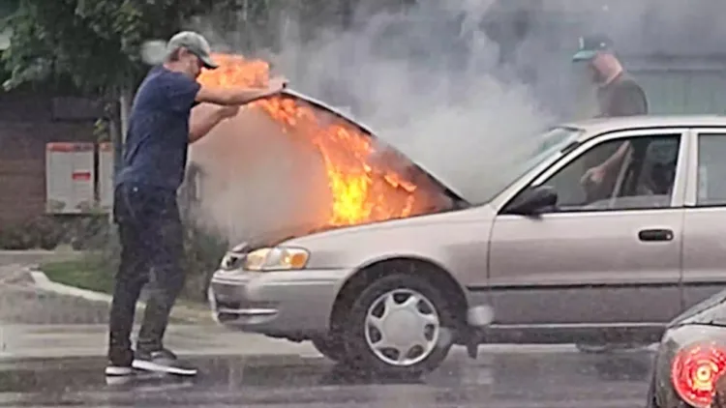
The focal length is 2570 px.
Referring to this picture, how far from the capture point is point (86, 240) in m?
30.3

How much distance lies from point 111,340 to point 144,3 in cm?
792

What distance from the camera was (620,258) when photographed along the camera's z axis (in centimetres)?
1369

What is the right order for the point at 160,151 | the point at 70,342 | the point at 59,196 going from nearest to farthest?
the point at 160,151
the point at 70,342
the point at 59,196

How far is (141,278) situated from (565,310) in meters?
2.27

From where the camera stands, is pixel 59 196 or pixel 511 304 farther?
pixel 59 196

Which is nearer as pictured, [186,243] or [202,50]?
[202,50]

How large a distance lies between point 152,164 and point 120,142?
1325cm

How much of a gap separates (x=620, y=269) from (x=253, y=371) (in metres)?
2.29

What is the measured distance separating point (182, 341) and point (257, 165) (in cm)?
185

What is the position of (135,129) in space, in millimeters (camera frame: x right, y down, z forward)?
(-1228, -404, 13856)

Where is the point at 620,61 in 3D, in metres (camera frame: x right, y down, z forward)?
(2.04, -1.13, 20.36)

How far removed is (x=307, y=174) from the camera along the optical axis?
15.7 m

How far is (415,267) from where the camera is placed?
45.1ft

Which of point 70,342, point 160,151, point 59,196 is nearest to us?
point 160,151

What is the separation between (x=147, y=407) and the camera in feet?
41.0

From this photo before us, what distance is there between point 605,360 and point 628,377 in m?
1.24

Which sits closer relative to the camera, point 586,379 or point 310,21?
point 586,379

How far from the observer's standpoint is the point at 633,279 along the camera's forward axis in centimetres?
1371

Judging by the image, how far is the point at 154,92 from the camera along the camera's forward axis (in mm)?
13674

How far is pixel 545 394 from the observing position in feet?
42.9

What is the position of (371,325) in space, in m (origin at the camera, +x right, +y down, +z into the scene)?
(0.04, 0.64, 13.65)

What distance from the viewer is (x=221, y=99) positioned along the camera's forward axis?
13.7 m
